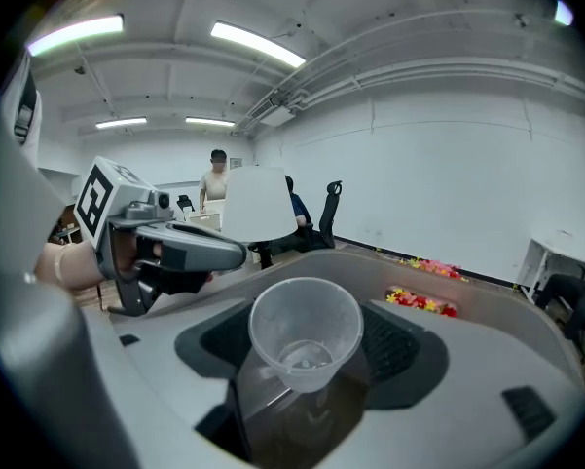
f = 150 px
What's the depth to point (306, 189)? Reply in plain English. Point (306, 189) has a depth from the camera of 3.35 m.
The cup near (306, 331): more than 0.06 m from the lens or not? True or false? True
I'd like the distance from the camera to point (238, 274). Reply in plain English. Looking through the camera, point (238, 274) is about 0.55 m away.
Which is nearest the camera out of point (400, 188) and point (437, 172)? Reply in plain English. Between point (400, 188) and point (437, 172), the one that comes first in depth is point (437, 172).
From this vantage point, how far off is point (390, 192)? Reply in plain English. In camera coordinates, point (390, 192) has a depth of 1.97 m.
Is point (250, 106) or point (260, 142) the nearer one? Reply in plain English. Measured from the camera, the closer of point (250, 106) and point (260, 142) is point (250, 106).
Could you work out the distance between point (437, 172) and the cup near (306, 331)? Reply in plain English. The straight-line distance between point (437, 172) and the cup near (306, 331) is 2.52 m.
